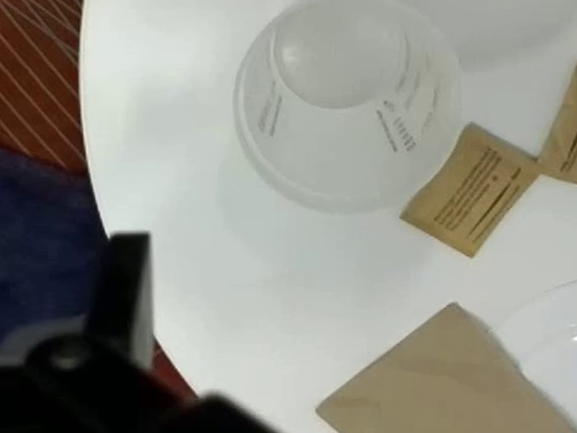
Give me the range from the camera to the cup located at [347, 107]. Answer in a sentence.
The photo places the cup located at [347, 107] at a depth of 47.7 centimeters.

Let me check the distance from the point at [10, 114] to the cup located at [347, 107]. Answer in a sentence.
The vector from the point at [10, 114] to the cup located at [347, 107] has a length of 38.2 centimeters.

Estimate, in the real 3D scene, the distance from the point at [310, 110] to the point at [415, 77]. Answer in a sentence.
The segment joining the point at [310, 110] and the point at [415, 77] has a length of 5.7 centimeters.

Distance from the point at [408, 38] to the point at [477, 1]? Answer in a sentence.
Taking depth into account, the point at [477, 1] and the point at [408, 38] are 3.8 centimeters apart.

